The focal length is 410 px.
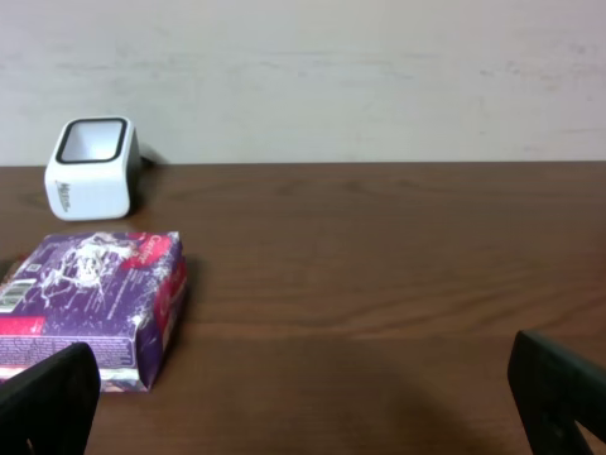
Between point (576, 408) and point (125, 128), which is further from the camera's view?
point (125, 128)

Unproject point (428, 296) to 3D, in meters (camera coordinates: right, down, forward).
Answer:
(0.110, 0.061, 0.362)

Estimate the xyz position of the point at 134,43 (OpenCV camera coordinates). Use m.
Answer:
(-0.219, -0.238, 0.523)

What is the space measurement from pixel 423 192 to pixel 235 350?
0.337 m

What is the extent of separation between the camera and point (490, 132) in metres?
0.604

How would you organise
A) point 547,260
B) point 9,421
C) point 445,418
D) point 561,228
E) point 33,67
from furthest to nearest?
point 33,67
point 561,228
point 547,260
point 445,418
point 9,421

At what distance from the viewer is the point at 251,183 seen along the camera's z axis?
55.4 centimetres

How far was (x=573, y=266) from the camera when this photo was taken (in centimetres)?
40.5

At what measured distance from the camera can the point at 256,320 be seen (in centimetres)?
33.5

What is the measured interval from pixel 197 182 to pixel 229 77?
0.148 meters

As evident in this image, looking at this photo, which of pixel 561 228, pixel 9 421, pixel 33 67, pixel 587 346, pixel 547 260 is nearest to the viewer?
pixel 9 421

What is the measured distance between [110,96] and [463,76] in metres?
0.487

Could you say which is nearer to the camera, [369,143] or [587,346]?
[587,346]

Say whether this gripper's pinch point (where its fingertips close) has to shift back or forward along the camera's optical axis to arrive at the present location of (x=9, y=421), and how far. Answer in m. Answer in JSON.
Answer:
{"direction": "back", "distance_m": 0.029}

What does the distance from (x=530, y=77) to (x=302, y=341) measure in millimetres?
501

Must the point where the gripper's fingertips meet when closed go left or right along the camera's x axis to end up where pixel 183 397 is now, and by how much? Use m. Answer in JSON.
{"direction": "left", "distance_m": 0.078}

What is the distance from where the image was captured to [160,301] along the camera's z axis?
285 millimetres

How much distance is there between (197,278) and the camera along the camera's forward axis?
1.252 feet

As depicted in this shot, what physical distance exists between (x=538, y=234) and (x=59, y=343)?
46.2cm

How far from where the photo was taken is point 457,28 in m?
0.532

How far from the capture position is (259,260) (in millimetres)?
406

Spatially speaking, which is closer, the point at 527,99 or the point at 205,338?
the point at 205,338

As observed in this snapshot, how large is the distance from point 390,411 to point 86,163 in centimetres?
39.6

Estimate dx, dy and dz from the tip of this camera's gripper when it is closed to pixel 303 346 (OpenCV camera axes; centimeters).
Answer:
(0.3, 5.6, 21.7)

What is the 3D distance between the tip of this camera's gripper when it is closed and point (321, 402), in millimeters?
195

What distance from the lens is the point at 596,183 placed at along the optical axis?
565mm

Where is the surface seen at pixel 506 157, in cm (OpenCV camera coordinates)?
(31.0, -10.6, 62.6)
